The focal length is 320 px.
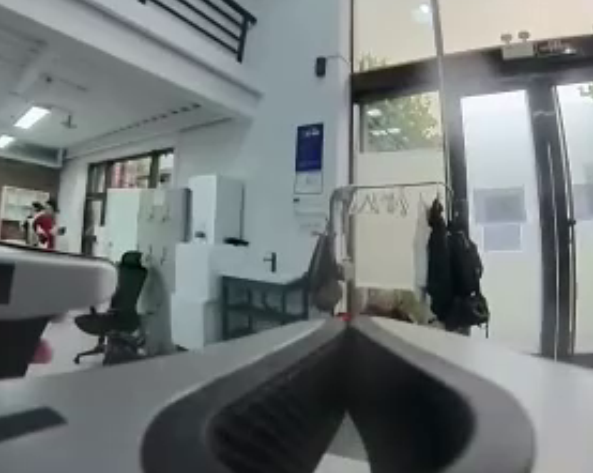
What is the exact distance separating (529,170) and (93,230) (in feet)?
21.556

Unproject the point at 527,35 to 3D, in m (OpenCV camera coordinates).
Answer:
(2.005, -1.686, 1.999)

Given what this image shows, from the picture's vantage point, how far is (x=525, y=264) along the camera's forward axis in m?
2.211

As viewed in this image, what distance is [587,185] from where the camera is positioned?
6.188ft

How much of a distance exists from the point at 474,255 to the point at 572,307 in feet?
3.093

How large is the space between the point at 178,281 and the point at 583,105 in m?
3.964

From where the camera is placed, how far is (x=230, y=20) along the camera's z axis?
3.120 meters

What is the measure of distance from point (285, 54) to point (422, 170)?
191.0cm

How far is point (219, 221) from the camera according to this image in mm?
3164

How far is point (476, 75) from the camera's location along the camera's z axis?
228.4 centimetres

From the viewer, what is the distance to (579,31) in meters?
1.743

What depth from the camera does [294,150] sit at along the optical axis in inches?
119.28

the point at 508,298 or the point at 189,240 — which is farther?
the point at 189,240

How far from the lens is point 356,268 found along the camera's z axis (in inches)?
115.94

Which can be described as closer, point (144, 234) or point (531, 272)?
point (531, 272)

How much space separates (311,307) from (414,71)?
2.312 metres

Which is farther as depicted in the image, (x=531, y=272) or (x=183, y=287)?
(x=183, y=287)

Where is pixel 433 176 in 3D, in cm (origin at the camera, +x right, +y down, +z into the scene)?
(118.5, -49.1, 260.6)

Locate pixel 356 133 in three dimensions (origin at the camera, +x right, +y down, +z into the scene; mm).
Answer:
(578, -995, 3008)

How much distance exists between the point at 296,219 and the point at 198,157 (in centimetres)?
166.0

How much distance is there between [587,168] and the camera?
1875 millimetres
